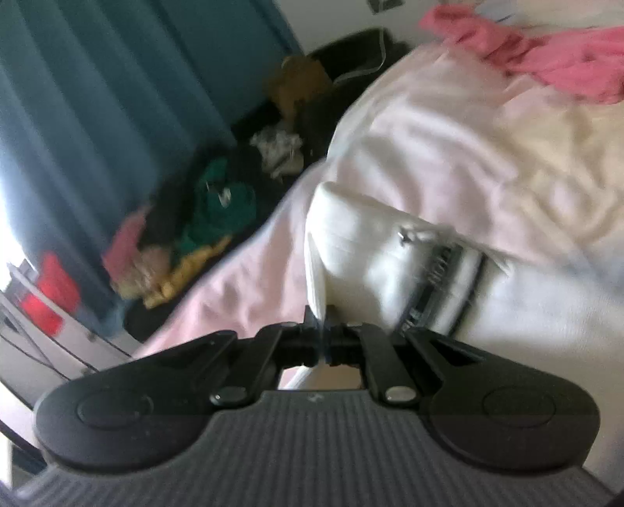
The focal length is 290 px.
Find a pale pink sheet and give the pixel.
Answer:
[449,129]

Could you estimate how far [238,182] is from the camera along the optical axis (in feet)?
2.947

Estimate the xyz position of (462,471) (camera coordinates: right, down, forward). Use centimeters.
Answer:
(2.4, 3.7, 3.3)

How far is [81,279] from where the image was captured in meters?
0.940

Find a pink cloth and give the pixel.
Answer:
(554, 59)

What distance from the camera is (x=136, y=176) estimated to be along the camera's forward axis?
3.533 ft

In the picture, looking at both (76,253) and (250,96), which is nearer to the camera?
(76,253)

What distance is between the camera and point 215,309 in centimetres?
30.8

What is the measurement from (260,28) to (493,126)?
137.9cm

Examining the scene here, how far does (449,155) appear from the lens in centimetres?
30.1

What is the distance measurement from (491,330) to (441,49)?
0.496 m

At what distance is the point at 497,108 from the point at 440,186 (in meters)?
0.183

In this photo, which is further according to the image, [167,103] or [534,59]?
[167,103]

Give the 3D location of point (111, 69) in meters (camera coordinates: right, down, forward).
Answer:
(-0.913, -0.781, 0.859)

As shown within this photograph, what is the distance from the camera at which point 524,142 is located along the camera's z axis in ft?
0.890

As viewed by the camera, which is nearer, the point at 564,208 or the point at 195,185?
the point at 564,208

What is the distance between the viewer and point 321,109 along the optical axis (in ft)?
2.930

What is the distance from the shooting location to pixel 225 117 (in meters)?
1.221

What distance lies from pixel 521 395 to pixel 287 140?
112.4cm
